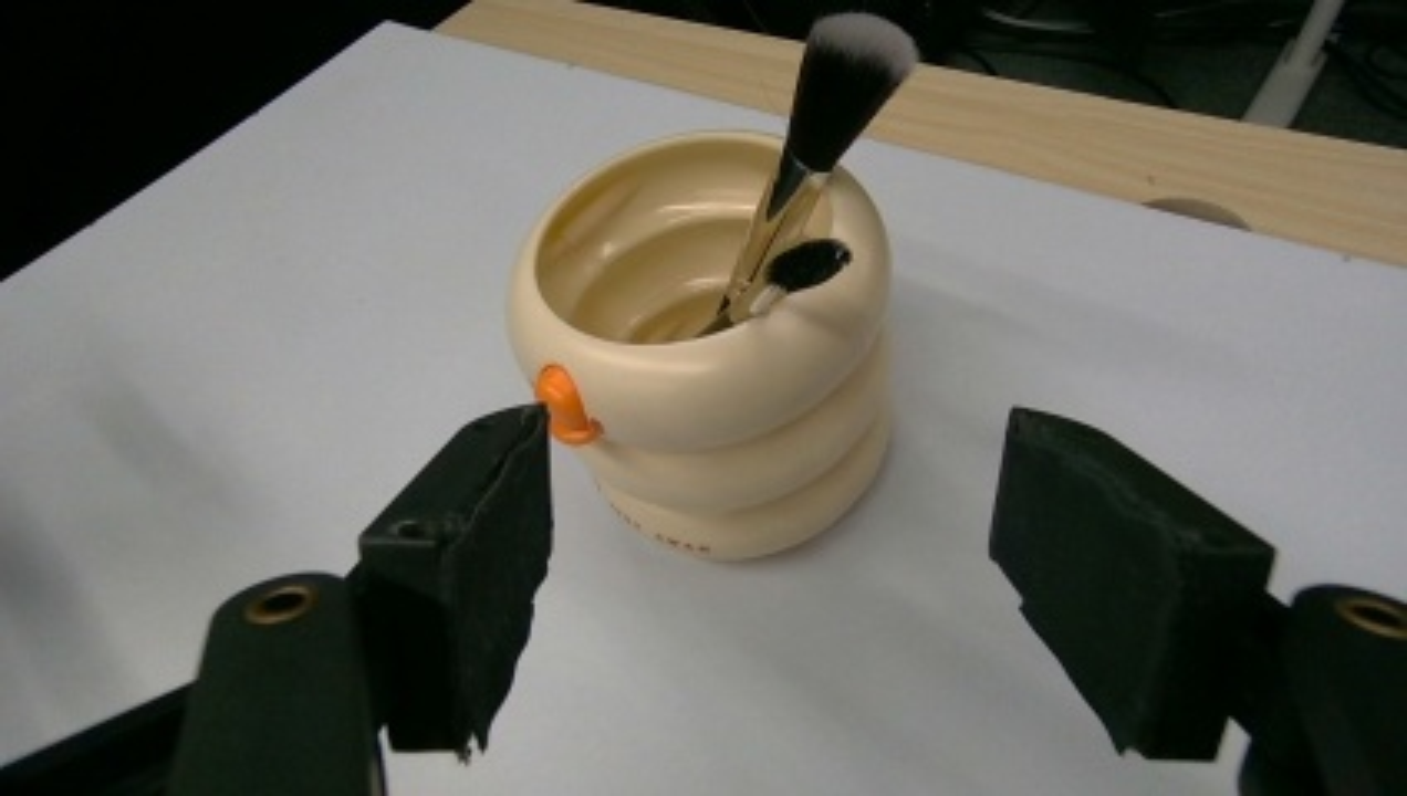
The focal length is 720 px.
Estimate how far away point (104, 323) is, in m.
0.39
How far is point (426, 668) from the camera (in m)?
0.07
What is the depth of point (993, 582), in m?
0.21
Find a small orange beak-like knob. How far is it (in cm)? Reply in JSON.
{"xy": [572, 426], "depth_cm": 17.2}
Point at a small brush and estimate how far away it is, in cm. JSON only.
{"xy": [861, 54], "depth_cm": 14.8}
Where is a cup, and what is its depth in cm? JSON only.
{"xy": [725, 426], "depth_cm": 16.6}
